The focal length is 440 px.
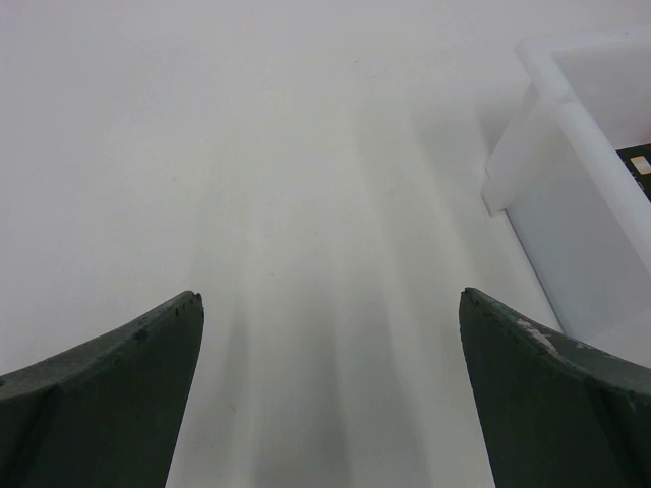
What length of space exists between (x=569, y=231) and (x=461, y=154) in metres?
0.09

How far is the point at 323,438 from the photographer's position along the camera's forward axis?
0.18 m

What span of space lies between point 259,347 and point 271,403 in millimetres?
25

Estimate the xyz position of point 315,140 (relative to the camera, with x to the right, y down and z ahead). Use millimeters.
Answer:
(-6, -61, 259)

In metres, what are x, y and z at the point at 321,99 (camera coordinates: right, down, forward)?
(-0.002, -0.091, 0.275)

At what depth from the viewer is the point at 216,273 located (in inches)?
8.52

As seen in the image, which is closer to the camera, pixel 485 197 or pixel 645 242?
pixel 645 242

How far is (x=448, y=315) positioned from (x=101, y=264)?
0.559 feet

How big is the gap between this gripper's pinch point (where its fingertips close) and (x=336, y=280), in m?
0.07

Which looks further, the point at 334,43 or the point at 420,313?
the point at 334,43

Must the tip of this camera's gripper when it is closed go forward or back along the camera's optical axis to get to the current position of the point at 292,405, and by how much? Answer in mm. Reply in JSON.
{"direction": "forward", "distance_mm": 38}

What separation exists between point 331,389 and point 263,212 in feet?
0.32

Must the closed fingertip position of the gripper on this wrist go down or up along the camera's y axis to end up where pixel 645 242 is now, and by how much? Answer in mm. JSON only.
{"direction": "up", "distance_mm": 20}

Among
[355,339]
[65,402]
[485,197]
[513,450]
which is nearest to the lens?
[65,402]

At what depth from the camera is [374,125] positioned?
0.27 metres

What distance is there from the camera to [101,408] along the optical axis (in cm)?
8.4

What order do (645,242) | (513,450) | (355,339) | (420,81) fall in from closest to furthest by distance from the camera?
(513,450) → (645,242) → (355,339) → (420,81)

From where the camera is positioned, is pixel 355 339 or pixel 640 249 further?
pixel 355 339

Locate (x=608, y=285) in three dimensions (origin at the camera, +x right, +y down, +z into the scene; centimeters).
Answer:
(11.0, 1.6, 16.7)

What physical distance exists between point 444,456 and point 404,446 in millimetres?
17

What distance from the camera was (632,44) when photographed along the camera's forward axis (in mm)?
189

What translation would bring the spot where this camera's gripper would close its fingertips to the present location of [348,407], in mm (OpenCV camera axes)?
(8, 51, 38)

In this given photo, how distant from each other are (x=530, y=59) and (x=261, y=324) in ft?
0.54

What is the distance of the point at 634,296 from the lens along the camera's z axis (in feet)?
0.50

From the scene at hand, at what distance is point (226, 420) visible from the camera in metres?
0.18

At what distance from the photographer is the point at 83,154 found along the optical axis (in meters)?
0.25

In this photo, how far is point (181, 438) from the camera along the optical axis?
0.18 m
